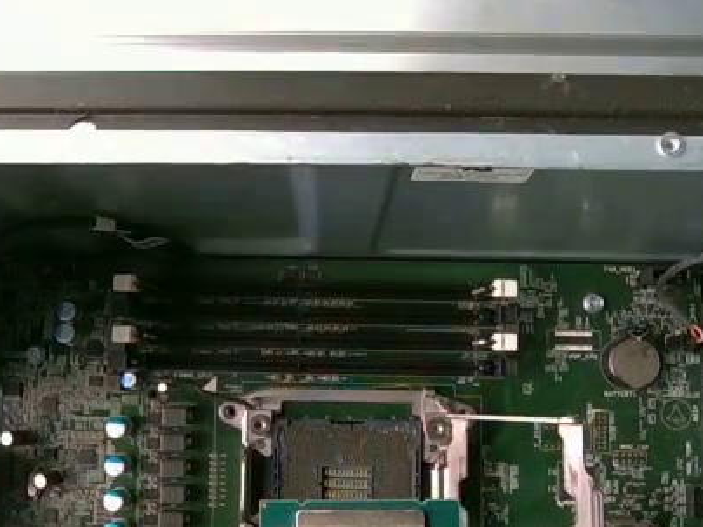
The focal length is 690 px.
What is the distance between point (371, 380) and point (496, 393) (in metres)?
0.051

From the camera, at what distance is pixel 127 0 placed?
12.66 inches

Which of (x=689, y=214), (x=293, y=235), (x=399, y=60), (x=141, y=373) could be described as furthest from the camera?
(x=399, y=60)

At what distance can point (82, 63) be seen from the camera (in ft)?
1.038

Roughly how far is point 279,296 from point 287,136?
150mm

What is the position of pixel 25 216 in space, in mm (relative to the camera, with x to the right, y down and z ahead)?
(-109, -16, 226)

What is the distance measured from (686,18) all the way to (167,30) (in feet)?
0.769

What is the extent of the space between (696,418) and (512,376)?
0.075 m

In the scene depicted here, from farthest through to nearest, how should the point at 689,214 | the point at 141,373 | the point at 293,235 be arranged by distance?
1. the point at 141,373
2. the point at 293,235
3. the point at 689,214

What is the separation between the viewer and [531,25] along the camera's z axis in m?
0.325

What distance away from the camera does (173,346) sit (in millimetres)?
276

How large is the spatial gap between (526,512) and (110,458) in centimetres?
16.7

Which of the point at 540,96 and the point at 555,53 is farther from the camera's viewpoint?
the point at 555,53

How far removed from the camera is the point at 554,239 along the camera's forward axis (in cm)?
25.1

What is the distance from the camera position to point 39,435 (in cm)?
26.9

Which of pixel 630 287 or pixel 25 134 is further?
pixel 630 287

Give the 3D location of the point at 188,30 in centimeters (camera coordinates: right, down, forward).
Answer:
(-7.5, -10.6, 32.0)

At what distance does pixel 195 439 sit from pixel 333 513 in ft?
0.441

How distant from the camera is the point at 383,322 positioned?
0.279m

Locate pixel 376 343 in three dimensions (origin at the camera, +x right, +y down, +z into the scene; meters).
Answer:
(0.010, 0.033, 0.277)

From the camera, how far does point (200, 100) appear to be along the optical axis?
0.137m

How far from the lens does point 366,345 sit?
277 mm
